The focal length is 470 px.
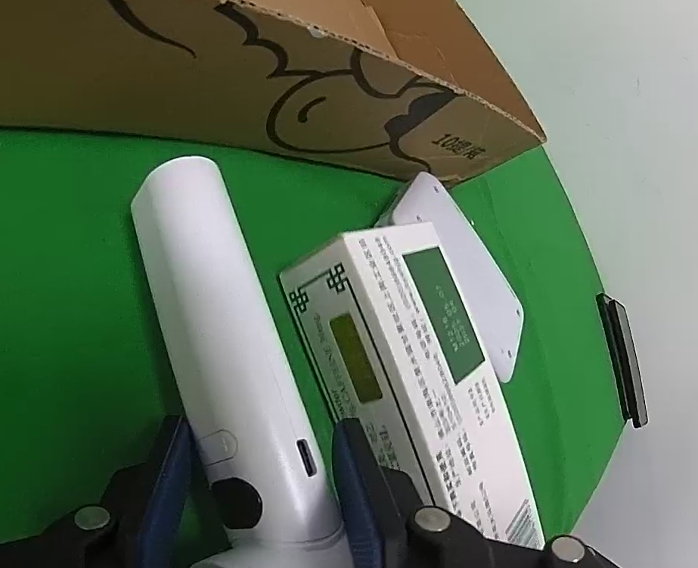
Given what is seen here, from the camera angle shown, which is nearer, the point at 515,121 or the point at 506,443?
the point at 506,443

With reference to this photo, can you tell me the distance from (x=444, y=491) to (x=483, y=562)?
7.4 cm

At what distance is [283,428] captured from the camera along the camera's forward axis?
0.341ft

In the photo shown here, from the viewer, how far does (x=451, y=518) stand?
0.262 feet

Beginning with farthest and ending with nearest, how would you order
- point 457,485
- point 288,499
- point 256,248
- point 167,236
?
point 256,248 > point 457,485 > point 167,236 > point 288,499

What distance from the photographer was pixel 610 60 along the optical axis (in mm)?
568

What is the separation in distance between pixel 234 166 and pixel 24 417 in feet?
0.393

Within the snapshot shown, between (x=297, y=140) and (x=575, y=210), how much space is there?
583 mm

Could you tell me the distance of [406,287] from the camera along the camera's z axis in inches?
6.23

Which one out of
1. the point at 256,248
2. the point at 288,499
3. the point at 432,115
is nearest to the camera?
the point at 288,499

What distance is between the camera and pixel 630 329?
56.2 centimetres

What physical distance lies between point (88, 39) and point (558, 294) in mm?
415

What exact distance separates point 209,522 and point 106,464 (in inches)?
1.36

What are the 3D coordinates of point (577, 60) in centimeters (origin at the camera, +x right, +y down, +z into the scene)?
(37.2, -34.5, 60.5)

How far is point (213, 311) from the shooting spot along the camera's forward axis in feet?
0.362

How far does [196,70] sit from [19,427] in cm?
11.0

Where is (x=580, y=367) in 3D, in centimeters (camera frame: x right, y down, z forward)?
(21.9, 7.3, 39.2)

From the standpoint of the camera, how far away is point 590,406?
0.386 metres

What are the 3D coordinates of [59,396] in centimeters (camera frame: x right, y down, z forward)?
(-7.3, 2.9, 9.9)

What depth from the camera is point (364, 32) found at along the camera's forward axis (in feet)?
1.000

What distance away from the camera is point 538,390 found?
0.302 meters

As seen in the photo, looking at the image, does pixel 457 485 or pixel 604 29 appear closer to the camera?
pixel 457 485

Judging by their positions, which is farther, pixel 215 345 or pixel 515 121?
pixel 515 121
